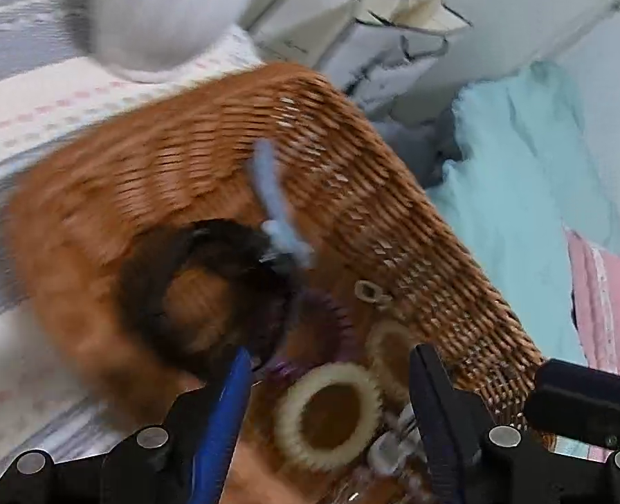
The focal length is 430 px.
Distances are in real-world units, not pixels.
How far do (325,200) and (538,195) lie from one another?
479 mm

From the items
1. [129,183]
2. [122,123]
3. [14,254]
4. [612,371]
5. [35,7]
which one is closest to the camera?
[14,254]

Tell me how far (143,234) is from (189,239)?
0.036m

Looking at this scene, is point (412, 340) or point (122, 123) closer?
point (122, 123)

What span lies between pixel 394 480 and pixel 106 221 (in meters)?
0.196

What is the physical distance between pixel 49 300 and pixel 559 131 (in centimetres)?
86.7

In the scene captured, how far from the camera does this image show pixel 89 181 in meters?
0.145

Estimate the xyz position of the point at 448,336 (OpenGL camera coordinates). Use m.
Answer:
(0.089, -0.055, -0.262)

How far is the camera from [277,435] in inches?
7.21

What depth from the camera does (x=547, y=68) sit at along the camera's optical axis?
73.5cm

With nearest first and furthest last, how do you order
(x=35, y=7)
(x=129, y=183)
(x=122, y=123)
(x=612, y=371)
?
(x=122, y=123), (x=129, y=183), (x=35, y=7), (x=612, y=371)

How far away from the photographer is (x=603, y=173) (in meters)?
1.091

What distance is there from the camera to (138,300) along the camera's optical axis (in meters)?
0.168

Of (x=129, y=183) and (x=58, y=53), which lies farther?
(x=58, y=53)

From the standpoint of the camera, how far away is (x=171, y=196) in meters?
0.204

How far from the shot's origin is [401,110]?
77.2cm

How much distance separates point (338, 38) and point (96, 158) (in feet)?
0.971

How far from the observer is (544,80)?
0.705 m

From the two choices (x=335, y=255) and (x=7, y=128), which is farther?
(x=335, y=255)

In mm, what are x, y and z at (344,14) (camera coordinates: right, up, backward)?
(31, 230, -367)

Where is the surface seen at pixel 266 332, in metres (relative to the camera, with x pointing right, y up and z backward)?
(-0.020, -0.037, -0.192)

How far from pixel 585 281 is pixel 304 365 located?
2.039 ft

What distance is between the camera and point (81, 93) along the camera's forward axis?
21.4cm
